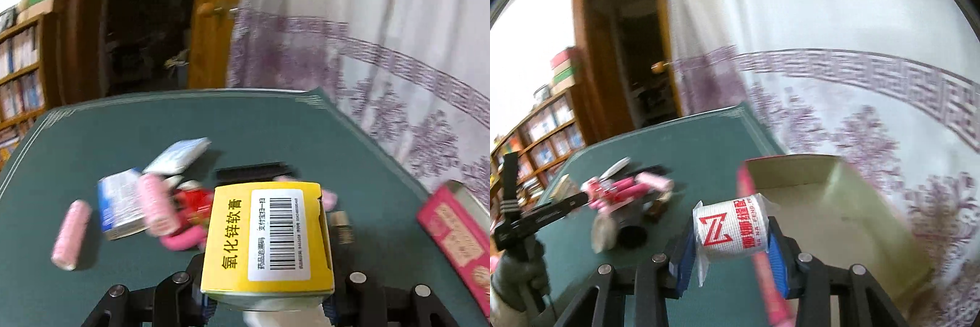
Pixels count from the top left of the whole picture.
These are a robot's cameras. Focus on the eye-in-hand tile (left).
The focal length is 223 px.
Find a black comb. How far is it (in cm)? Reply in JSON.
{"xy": [254, 171], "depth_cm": 28.1}
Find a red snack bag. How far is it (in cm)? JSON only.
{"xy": [194, 202], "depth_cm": 17.3}
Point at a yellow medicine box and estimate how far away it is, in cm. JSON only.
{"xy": [268, 236], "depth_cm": 7.8}
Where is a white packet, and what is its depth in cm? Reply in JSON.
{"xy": [180, 157], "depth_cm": 25.2}
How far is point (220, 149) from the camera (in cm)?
33.2
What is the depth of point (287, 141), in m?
0.384
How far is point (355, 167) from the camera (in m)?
0.365
